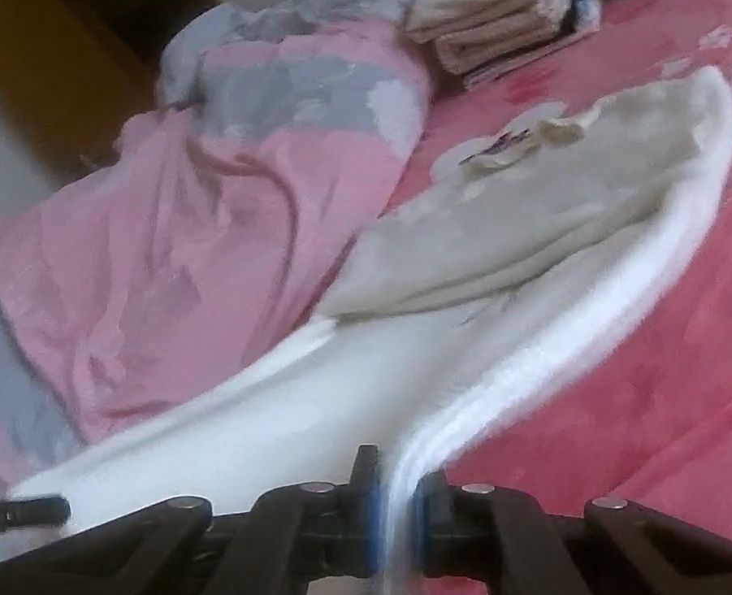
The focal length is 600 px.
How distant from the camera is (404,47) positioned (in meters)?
0.939

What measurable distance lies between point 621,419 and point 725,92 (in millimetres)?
323

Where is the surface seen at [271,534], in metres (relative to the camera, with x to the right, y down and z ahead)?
(-0.013, 0.033, 0.080)

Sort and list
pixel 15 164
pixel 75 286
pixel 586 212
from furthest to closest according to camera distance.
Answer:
pixel 15 164
pixel 75 286
pixel 586 212

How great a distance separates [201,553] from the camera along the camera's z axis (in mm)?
79

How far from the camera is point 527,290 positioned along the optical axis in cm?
46.6

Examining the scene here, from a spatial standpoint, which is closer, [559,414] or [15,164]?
[559,414]

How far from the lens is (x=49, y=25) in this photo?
2.347m

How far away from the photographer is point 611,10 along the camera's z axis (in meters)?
0.821

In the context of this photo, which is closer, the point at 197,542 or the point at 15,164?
the point at 197,542

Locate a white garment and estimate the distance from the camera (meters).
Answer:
(484, 279), 0.509 meters

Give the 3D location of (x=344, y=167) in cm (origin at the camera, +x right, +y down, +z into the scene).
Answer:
(-3.0, -17.4, 79.7)

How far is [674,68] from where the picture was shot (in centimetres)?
54.9

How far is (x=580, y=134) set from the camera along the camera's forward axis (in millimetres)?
571

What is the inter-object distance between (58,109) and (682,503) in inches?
107.01

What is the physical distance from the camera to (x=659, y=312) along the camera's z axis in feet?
1.146

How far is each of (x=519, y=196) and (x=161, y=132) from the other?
0.653 metres

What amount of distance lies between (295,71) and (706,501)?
2.686 feet
